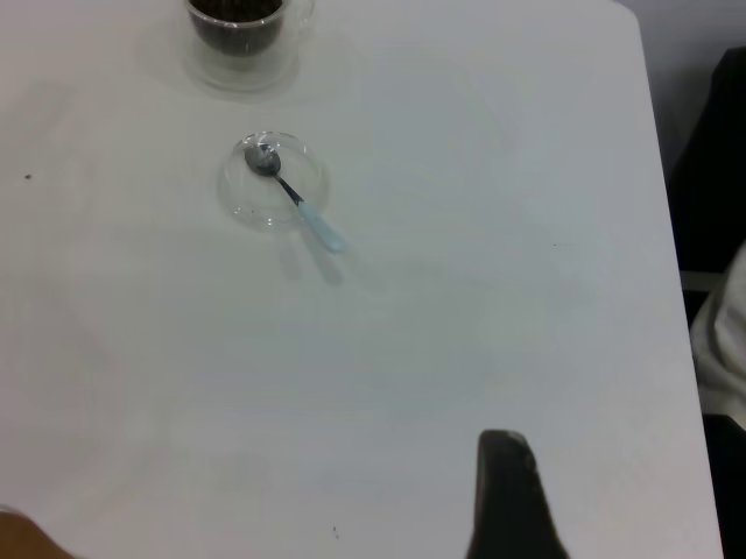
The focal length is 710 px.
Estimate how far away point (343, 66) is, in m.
0.636
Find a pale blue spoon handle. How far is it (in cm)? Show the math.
Position in the image: (324, 233)
Endpoints: (298, 205), (341, 251)
Apparent size = √((341 - 298)² + (251 - 205)²) = 63 px
True size ≈ 5.1 cm
Distance from the camera = focal length × true size / apparent size = 710 × 5.1 / 63 = 57.5 cm
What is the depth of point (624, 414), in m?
0.500
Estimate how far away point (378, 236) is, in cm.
55.0
